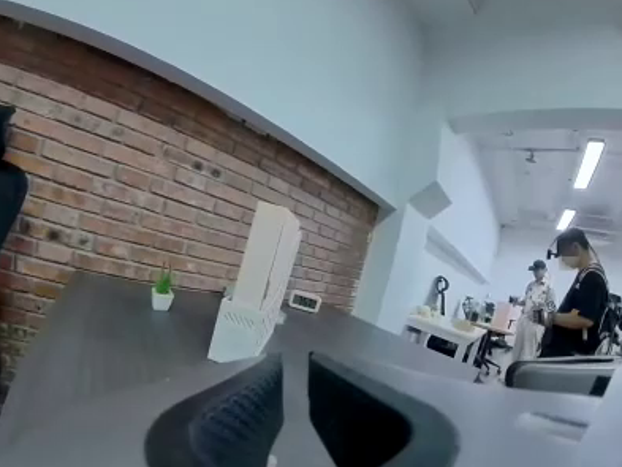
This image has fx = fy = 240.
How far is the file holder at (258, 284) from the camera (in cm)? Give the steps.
Physical size ≈ 30.6 cm
Edges: (232, 360), (283, 208)
Size in the image = √((283 - 232)² + (360 - 208)²) = 160 px
Depth = focal length × physical size / size in the image = 240 × 30.6 / 160 = 45.9 cm
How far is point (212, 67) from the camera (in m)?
0.627
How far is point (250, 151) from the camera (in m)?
0.903
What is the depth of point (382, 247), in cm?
143.1
